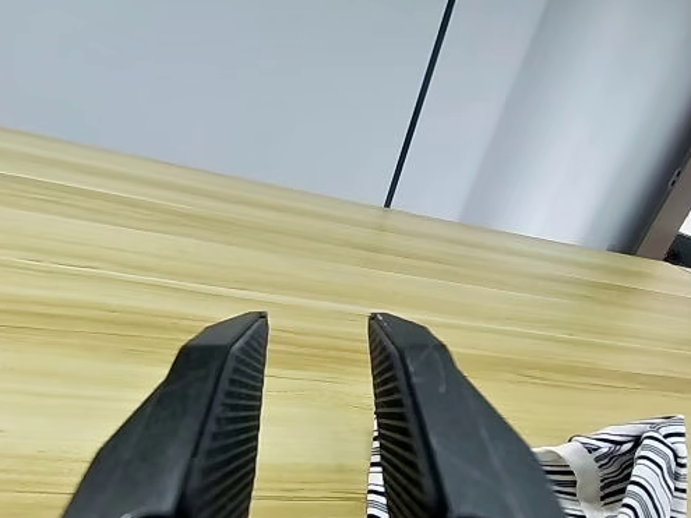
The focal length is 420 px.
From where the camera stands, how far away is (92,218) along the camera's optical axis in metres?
0.50

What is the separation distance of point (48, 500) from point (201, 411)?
207 mm

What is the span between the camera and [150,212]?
569 mm

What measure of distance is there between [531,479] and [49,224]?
1.781 feet

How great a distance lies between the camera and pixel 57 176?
1.982 ft

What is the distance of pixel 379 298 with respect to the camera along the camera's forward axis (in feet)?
1.66

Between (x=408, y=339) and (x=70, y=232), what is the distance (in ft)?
1.62

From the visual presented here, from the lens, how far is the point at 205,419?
57mm

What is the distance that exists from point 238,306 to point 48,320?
0.15 metres

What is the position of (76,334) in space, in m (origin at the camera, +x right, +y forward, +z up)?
(-0.204, 0.308, -0.057)

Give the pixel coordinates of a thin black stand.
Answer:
(427, 70)

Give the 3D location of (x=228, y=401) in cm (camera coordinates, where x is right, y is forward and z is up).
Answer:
(-1.8, 6.3, -2.2)

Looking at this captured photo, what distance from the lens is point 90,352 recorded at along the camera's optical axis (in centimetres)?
29.5

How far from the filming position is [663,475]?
26.4 centimetres

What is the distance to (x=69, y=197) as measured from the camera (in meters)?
0.54
